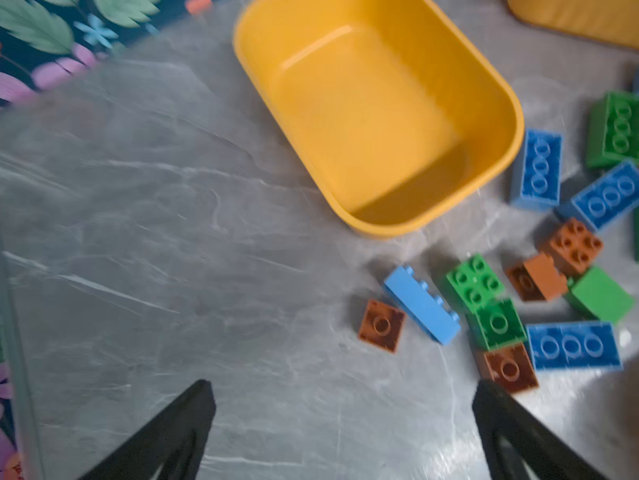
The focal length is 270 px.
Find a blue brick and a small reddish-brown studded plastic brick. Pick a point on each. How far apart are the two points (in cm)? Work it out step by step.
Blue brick: at (423, 307), depth ≈ 20.8 cm
Small reddish-brown studded plastic brick: at (383, 319), depth ≈ 22.1 cm
Offset in the image plane ≈ 3.2 cm
Depth offset = 22.1 − 20.8 = 1.3 cm
Straight-line distance = √(offset in the image plane² + depth offset²) = √(3.2² + 1.3²) = 3.5 cm
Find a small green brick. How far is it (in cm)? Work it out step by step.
Location: (615, 131)
Edge pixels: (613, 166), (617, 91)
Apparent size = √((617 − 613)² + (166 − 91)²) = 75 px
Physical size ≈ 6.9 cm
Distance = focal length × physical size / apparent size = 270 × 6.9 / 75 = 24.8 cm
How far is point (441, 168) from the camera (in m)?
0.260
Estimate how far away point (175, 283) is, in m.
0.257
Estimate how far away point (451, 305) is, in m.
0.233
